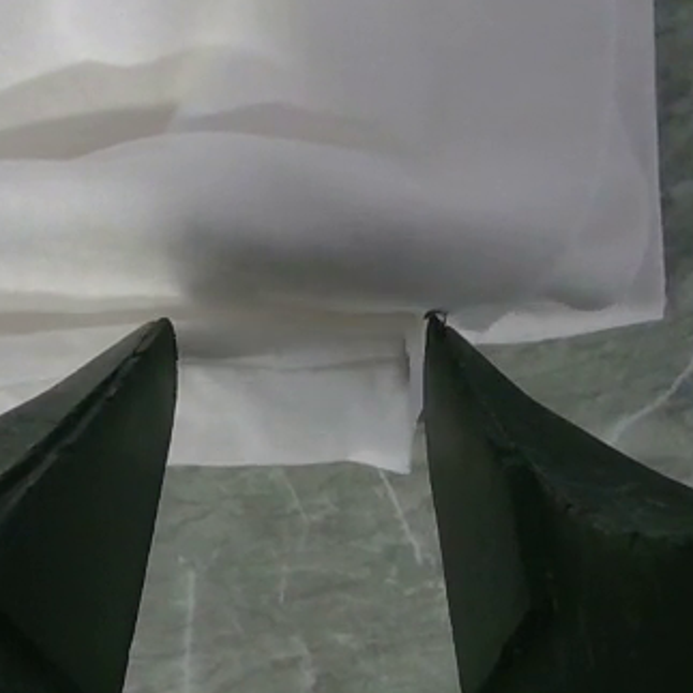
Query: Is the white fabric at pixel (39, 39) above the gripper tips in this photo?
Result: Yes.
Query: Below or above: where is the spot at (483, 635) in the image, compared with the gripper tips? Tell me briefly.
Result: The spot at (483, 635) appears below the gripper tips in the image.
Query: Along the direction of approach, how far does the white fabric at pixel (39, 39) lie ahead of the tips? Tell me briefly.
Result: 1.3 inches.
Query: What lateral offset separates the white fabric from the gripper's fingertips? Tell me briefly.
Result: Just about 1.7 inches to the left.
